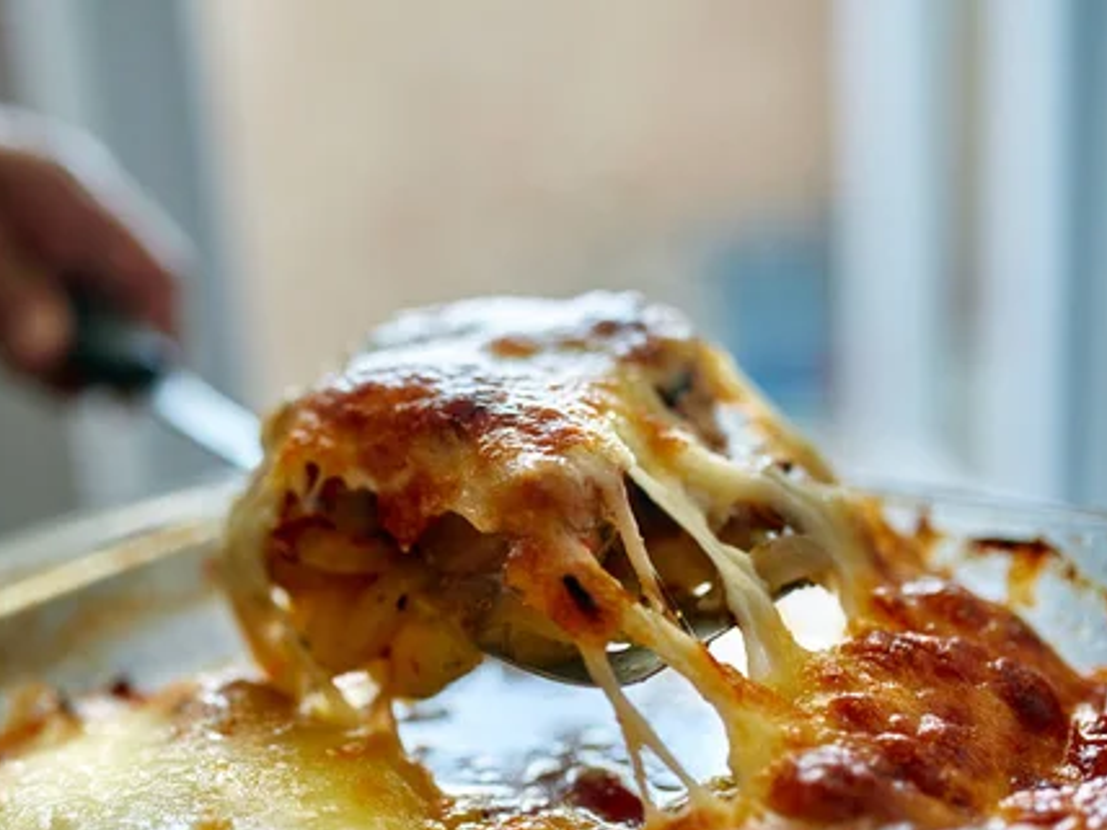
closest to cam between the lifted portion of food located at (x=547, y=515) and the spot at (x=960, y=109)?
the lifted portion of food located at (x=547, y=515)
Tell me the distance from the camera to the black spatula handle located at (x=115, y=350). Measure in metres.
0.526m
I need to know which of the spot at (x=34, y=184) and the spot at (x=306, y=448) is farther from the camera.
the spot at (x=34, y=184)
